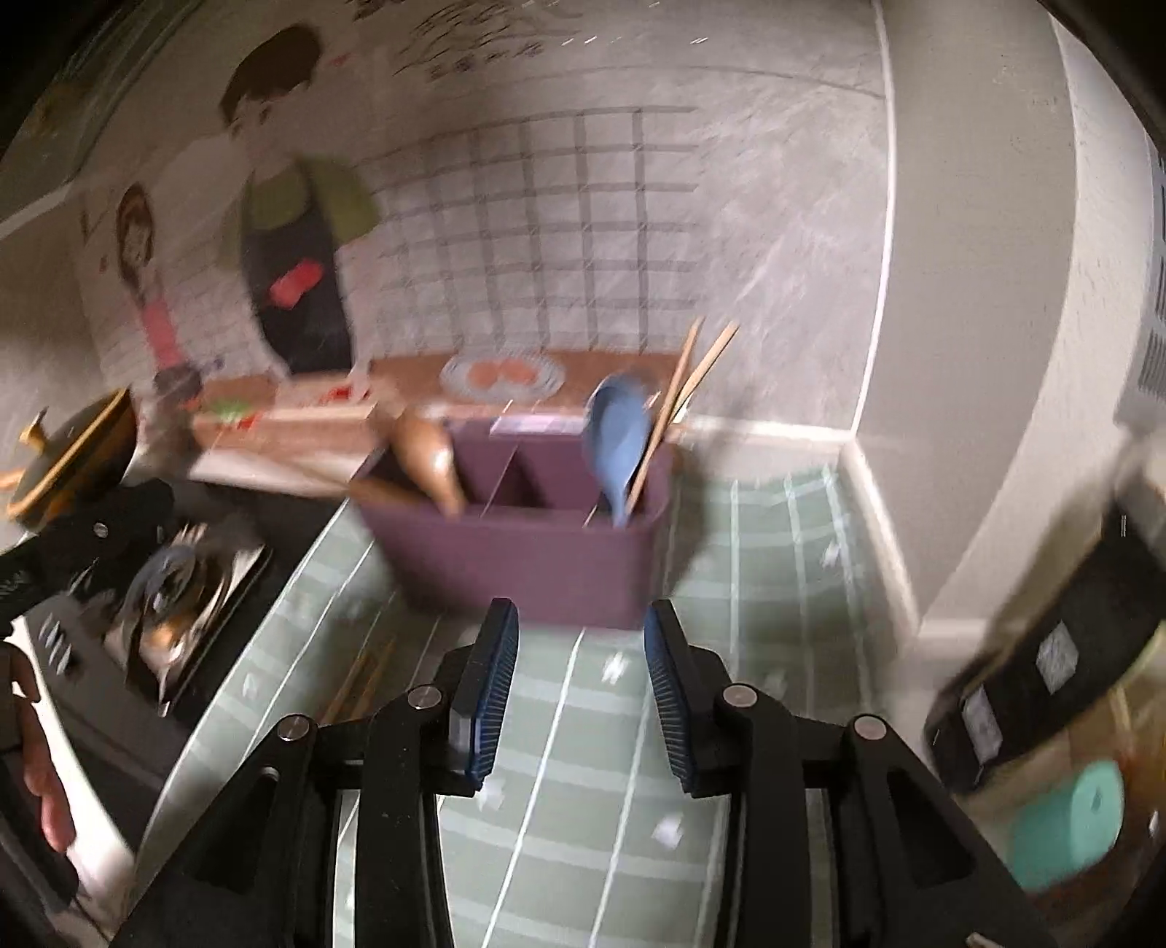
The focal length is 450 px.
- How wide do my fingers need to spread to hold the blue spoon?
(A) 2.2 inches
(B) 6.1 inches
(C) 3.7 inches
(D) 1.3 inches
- (D) 1.3 inches
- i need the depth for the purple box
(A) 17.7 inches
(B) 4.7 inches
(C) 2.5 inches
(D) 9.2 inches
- (D) 9.2 inches
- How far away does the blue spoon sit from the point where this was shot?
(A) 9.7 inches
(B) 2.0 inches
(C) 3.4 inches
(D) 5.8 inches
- (A) 9.7 inches
